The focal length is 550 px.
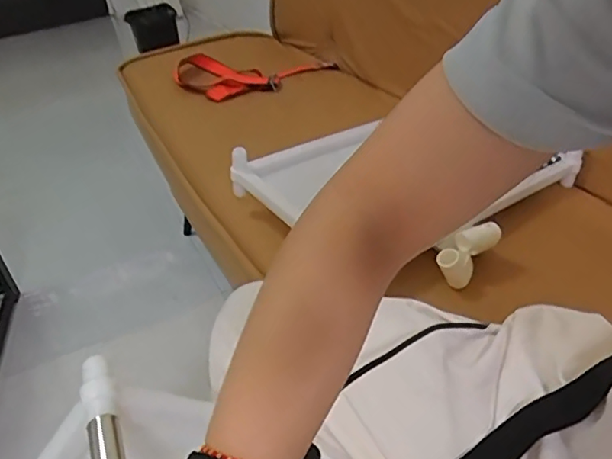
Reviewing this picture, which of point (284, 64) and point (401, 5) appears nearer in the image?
point (401, 5)

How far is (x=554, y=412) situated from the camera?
1.265ft

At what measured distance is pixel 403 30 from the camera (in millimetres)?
1469

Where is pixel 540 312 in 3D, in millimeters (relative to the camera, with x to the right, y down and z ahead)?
(203, 72, 478)

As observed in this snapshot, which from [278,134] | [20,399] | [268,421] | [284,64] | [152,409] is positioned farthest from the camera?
[284,64]

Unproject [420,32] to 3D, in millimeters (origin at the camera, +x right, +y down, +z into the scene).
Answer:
(304, -526, 1473)

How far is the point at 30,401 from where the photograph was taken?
42.73 inches

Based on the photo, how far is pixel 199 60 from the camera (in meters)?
1.471

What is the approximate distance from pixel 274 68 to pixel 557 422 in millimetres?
1515

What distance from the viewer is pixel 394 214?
27.7 cm

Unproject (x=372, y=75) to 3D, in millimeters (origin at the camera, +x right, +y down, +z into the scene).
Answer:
(176, -405, 1456)

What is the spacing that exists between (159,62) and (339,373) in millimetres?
1419

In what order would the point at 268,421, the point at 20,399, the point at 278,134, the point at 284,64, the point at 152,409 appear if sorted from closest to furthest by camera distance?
1. the point at 268,421
2. the point at 152,409
3. the point at 20,399
4. the point at 278,134
5. the point at 284,64

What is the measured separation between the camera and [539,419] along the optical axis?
0.389 m

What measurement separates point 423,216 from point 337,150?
0.625m

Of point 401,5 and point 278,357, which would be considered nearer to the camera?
point 278,357

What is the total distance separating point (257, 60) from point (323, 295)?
5.031 feet

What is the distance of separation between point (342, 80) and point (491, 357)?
1.101 metres

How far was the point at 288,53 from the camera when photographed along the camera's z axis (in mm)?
1766

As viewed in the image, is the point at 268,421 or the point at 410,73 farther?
the point at 410,73

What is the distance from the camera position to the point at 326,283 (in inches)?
10.78

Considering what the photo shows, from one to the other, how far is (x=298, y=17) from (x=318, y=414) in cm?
137.3

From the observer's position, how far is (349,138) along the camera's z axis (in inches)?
35.76
